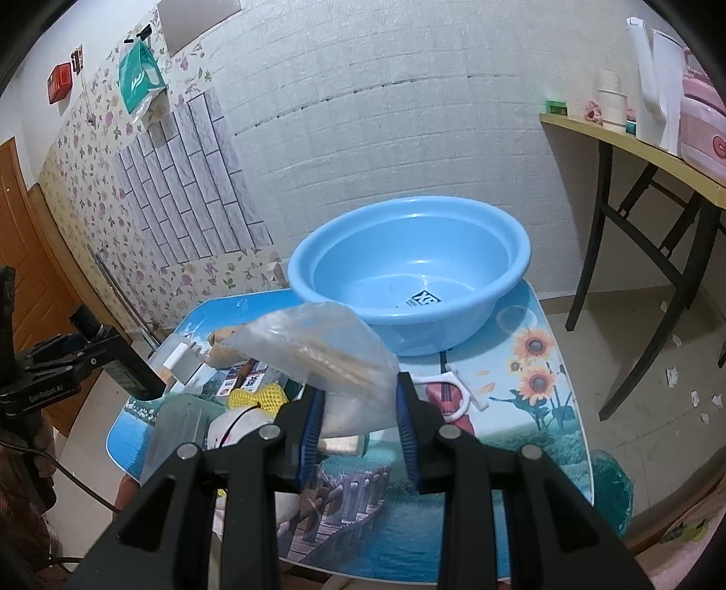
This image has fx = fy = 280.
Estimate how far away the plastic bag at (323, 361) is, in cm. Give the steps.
Physical size ≈ 6.9 cm
Edge pixels: (271, 312), (391, 426)
Size in pixels = sqrt((391 - 271)^2 + (426 - 312)^2) = 166 px
Distance from the camera = focal length * physical size / size in pixels = 280 * 6.9 / 166 = 11.6 cm
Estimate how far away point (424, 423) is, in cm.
8.1
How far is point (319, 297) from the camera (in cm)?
22.0
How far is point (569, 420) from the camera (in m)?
0.17
